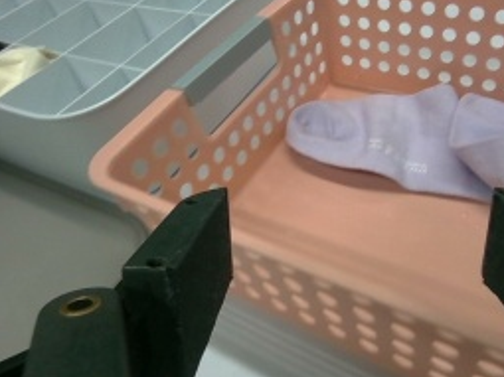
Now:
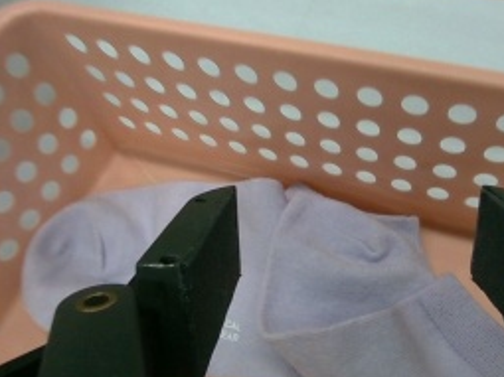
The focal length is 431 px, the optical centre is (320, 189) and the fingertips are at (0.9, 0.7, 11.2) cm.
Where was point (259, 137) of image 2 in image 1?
[442, 62]
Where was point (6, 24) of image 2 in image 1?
out of view
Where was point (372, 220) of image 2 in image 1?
out of view
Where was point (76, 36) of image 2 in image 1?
out of view
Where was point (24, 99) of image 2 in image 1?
[307, 27]
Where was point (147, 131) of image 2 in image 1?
[359, 65]
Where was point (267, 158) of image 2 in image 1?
[443, 81]
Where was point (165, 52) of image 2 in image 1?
out of view
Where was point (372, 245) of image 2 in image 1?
out of view
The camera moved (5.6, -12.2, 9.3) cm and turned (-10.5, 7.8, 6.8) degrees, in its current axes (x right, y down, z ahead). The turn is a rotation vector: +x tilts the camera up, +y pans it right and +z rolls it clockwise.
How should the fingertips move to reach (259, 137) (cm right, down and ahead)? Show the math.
Match in image 1: (442, 62)
Lens distortion: small
With the camera's turn undone = (442, 62) rotated by (10.5, -7.8, -6.8) degrees = (366, -36)
Disparity in y = -36 - 137 = -173 px
Pixels from centre = -36 - 189 = -225 px
Depth = (focal length * move down - pixels from centre * move ahead) / disparity = (431 * (-12.2) - (-225) * 9.3) / (-173) = (-5258.2 - (-2092.5)) / (-173) = -3165.7 / (-173) = 18.3 cm
Right of the camera = (x - centre x) * depth / focal length = (259 - 320) * 18.3 / 431 = -2.6 cm
Down from the camera = (y - centre y) * depth / focal length = (137 - 189) * 18.3 / 431 = -2.2 cm
Offset = (right, down, depth) - fingertips = (-2.6, -2.2, 18.3) - (0.9, 0.7, 11.2) = (-3.5, -2.9, 7.1) cm
Between the fingers? no
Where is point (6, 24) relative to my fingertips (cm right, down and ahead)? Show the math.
Match in image 1: out of view, so can't triangulate
Estimated depth ≈ 15.9 cm
Right of the camera ≈ -11.7 cm
Down from the camera ≈ -6.2 cm
Offset = (right, down, depth) - fingertips = (-11.7, -6.2, 15.9) - (0.9, 0.7, 11.2) = (-12.6, -6.9, 4.7) cm
Between the fingers? no
